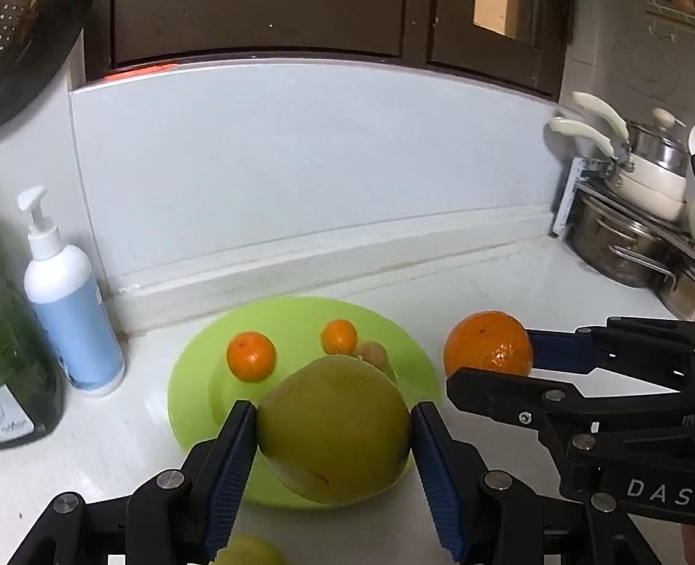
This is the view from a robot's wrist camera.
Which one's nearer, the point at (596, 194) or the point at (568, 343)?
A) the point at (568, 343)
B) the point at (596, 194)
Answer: A
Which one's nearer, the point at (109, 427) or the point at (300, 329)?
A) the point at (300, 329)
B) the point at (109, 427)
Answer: B
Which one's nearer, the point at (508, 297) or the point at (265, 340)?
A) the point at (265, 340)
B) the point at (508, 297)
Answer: A
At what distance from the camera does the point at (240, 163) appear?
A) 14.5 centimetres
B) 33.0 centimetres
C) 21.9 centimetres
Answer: B
